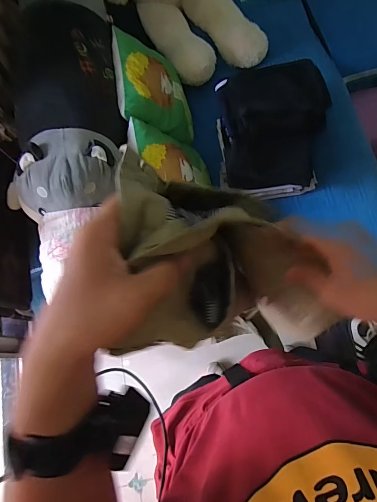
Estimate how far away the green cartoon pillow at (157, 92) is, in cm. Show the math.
Edge pixels: (113, 26), (191, 144)
Actual span ≈ 47.1 cm
Span in the image = √((191 - 113)² + (144 - 26)²) = 141 px
Focal length ≈ 350 px
Distance from the camera = focal length × actual span / span in the image = 350 × 47.1 / 141 = 116.9 cm
